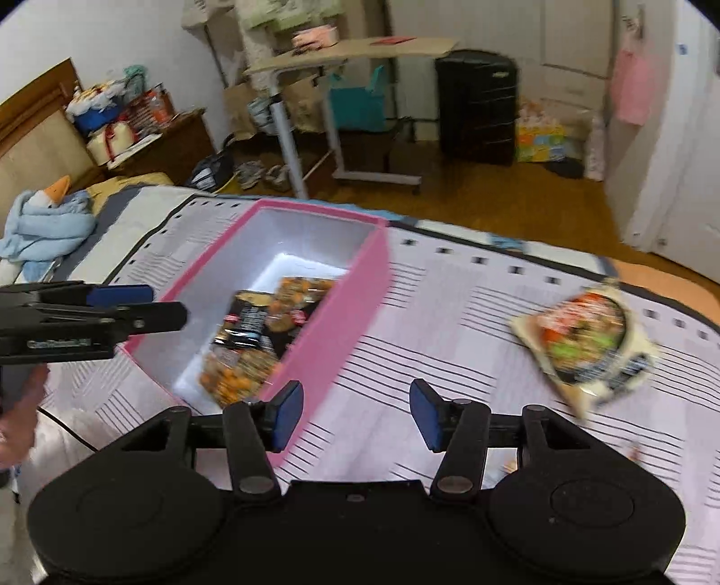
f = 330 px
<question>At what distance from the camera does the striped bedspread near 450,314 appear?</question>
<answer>40.1 centimetres</answer>
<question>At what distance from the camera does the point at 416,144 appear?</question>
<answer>155.2 centimetres</answer>
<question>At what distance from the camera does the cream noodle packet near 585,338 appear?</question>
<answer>29.8 centimetres</answer>
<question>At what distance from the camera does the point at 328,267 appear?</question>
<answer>49.0 centimetres</answer>
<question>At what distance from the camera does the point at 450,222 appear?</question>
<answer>116.5 centimetres</answer>
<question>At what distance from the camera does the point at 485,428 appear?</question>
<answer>8.3 centimetres</answer>
